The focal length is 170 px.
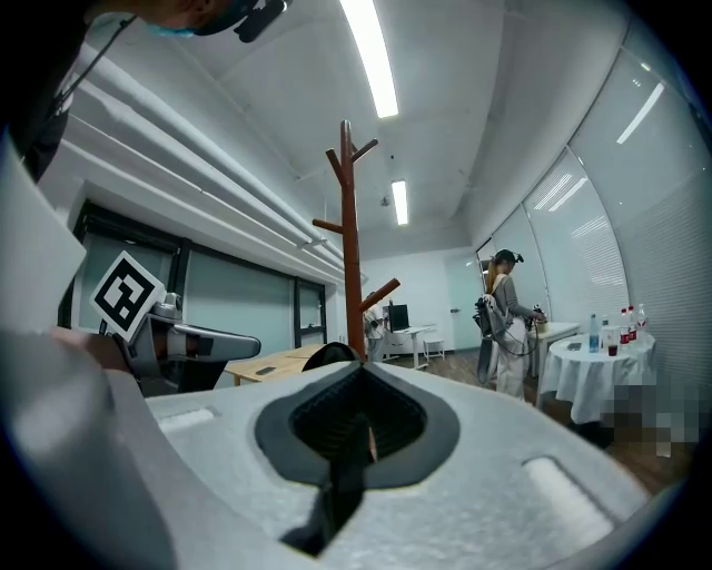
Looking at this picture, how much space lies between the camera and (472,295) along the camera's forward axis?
142.40 inches

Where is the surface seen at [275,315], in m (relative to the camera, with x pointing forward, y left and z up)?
(2.299, 1.215, -0.483)

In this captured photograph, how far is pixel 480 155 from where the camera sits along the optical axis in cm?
214.3

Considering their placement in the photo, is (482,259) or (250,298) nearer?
(250,298)

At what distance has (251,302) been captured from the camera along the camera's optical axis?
1.944 metres

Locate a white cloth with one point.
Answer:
(596, 374)

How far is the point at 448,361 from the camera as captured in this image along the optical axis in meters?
3.168

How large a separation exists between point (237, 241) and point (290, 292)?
4.416ft

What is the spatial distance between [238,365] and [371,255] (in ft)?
13.043

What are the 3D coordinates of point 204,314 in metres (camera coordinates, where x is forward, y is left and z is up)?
(1.336, 1.558, -0.321)

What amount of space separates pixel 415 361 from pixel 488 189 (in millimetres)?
3624

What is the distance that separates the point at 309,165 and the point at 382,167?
120.5 centimetres

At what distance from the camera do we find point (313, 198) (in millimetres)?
2815

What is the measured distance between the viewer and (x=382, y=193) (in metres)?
3.191

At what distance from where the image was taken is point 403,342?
3867 millimetres

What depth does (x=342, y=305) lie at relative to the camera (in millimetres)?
3759

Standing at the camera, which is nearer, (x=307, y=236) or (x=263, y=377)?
(x=263, y=377)

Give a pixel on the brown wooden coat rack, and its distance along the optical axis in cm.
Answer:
[349,245], 34.9 cm

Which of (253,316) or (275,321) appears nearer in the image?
(253,316)
